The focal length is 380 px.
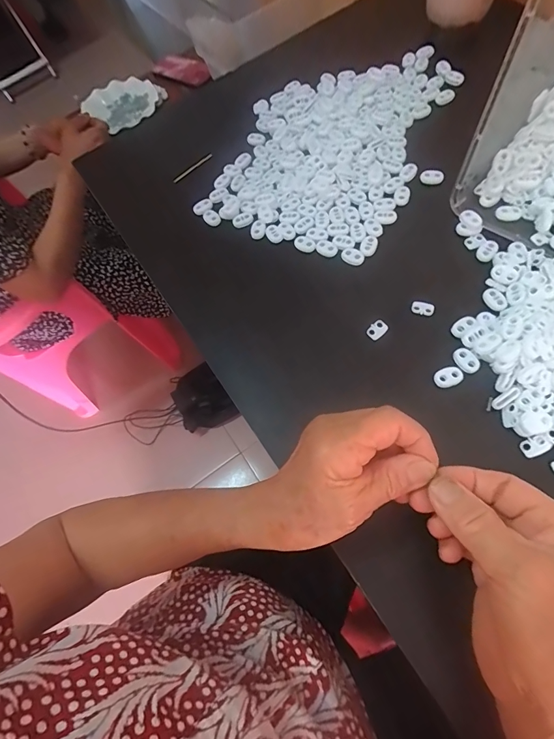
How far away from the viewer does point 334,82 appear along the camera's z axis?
0.47 m

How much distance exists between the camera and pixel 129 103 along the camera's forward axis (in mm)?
935

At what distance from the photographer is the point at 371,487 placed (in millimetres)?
215

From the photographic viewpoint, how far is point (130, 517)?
295 millimetres

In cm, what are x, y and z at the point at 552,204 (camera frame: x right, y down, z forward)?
(24.6, -14.7, 33.5)

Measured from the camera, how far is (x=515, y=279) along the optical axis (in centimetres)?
32.7

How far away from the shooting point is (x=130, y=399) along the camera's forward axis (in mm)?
1207

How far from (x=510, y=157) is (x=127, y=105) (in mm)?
956

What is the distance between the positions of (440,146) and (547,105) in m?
0.09

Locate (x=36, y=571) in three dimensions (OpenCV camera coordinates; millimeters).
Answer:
(-181, 152, 283)

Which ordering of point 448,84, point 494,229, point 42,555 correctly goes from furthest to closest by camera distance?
point 448,84
point 494,229
point 42,555

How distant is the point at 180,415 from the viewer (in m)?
1.12

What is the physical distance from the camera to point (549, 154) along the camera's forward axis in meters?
0.35

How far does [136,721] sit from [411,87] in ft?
2.08

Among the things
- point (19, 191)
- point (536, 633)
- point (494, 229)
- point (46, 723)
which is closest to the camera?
point (536, 633)

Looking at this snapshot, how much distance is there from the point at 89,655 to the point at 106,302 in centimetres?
79.4

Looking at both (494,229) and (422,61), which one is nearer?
(494,229)

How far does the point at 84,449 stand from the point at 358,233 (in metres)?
1.77

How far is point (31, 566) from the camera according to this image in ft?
0.93

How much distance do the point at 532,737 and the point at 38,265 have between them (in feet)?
2.83

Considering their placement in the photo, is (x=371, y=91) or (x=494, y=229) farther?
(x=371, y=91)

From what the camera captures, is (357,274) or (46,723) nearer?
(46,723)

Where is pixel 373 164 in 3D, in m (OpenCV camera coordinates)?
(0.106, -0.224, 0.409)
